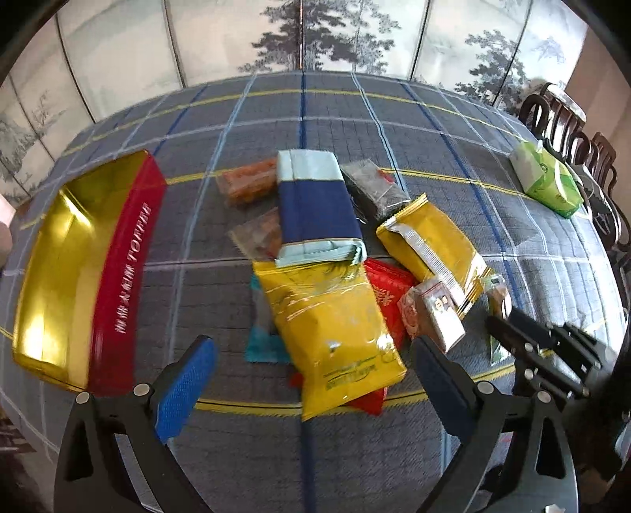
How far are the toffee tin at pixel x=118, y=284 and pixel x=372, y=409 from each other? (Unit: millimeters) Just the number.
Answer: 200
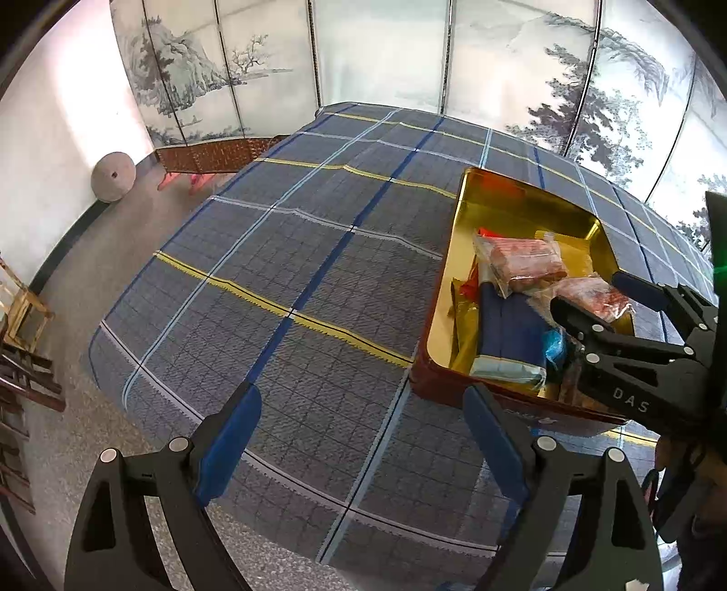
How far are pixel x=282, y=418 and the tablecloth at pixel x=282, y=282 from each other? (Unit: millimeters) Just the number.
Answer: 115
